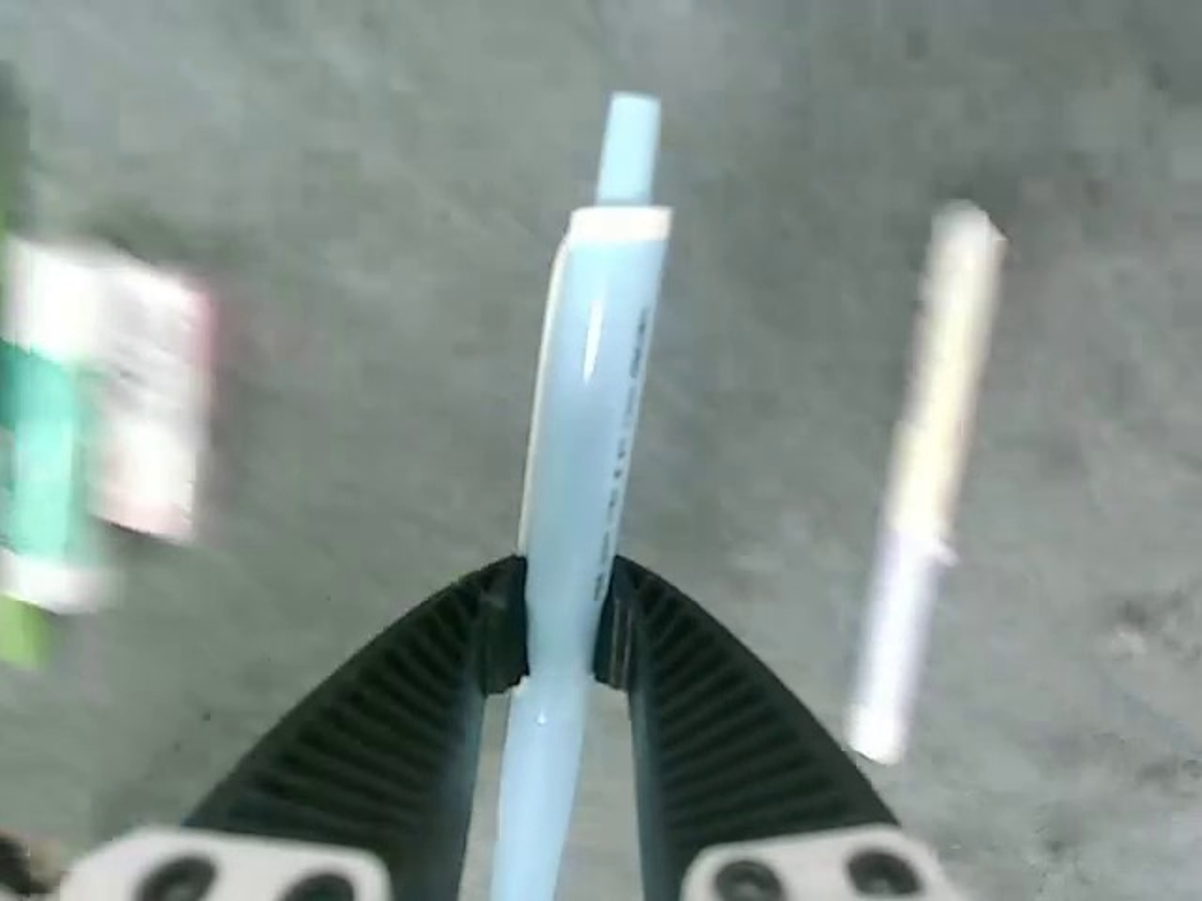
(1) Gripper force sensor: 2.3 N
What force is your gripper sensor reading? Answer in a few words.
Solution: 2.3 N
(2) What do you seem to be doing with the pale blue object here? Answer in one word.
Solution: Grasping
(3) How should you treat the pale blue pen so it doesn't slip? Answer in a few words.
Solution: Keep a firm, steady grip
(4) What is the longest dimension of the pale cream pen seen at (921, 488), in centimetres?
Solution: 14.9 centimeters.
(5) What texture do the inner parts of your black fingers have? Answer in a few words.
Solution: Parallel ridges
